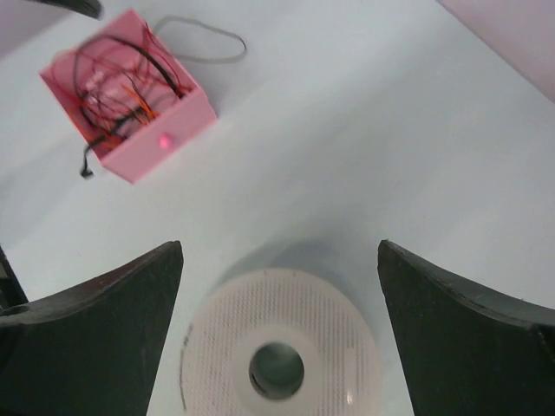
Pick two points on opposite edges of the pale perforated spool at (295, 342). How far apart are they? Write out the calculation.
Physical size ≈ 18.7 cm
Endpoints: (185, 342), (373, 342)
Size in pixels = 373 − 185 = 188 px
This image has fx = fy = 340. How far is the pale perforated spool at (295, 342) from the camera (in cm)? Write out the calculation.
Depth = focal length × physical size ÷ size in pixels = 340 × 18.7 ÷ 188 = 33.8 cm
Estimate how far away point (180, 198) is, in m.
0.45
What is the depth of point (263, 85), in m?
0.49
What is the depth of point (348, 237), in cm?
41.9
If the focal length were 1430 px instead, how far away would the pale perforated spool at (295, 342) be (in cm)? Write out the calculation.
Depth = focal length × physical size ÷ size in pixels = 1430 × 18.7 ÷ 188 = 142.2 cm
